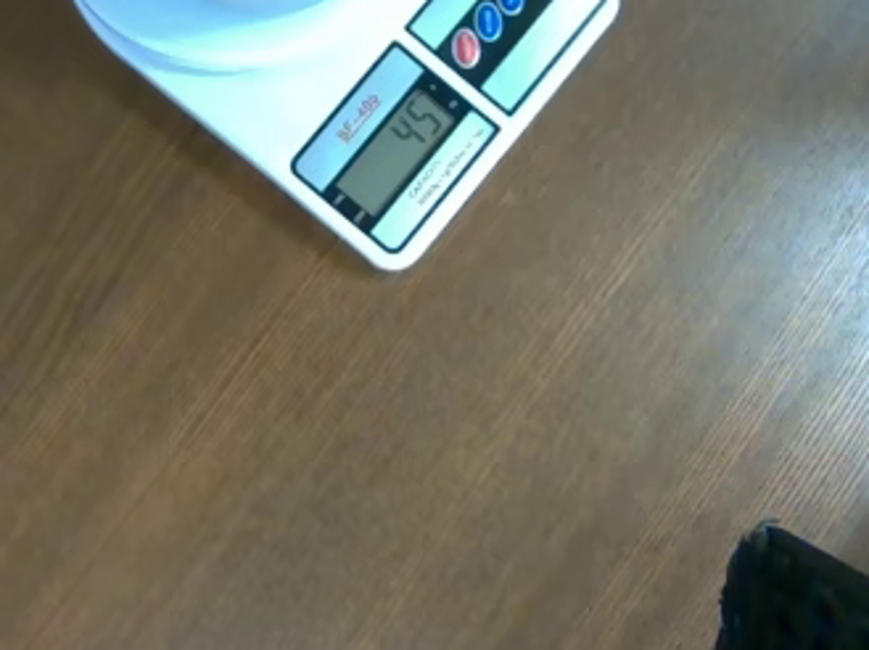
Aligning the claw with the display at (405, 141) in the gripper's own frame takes 26 mm to the right and 35 mm down.
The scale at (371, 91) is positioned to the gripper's right.
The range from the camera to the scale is 342 mm.
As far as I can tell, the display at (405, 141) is 342 mm from the camera.
